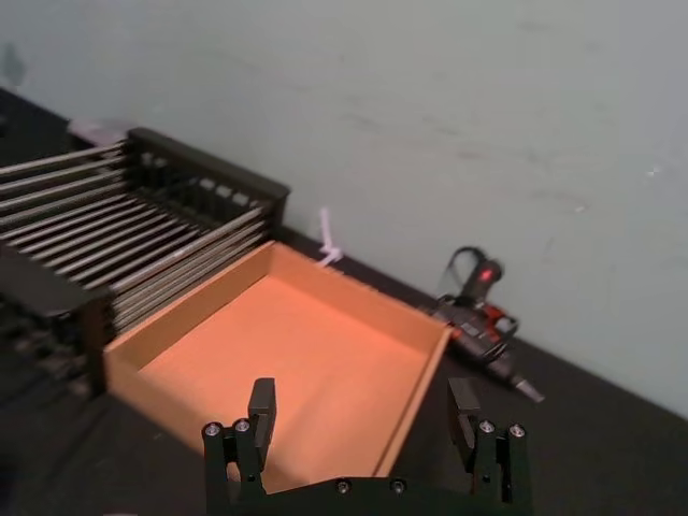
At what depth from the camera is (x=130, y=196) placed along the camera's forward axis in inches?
19.73

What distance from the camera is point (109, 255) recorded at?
1.350ft

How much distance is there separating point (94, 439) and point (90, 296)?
94 mm

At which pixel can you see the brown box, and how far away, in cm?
(281, 360), 35.8 cm

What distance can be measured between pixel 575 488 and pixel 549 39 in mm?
364

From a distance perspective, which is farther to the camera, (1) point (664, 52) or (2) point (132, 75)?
(2) point (132, 75)

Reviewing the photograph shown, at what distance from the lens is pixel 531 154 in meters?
0.397

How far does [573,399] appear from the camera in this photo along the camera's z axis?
39.9 cm

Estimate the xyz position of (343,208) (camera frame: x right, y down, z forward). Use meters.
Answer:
(-0.004, -0.068, 0.512)

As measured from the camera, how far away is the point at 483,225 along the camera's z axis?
44.2cm

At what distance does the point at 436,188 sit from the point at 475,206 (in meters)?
0.045

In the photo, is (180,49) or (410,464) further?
(180,49)

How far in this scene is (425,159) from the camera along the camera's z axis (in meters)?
0.444

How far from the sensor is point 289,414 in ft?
1.034

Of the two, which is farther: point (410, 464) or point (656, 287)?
point (656, 287)

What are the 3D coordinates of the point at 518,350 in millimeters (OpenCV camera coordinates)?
(180, 91, 441)

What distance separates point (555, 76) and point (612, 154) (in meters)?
0.085

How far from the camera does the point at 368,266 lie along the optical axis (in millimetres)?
517
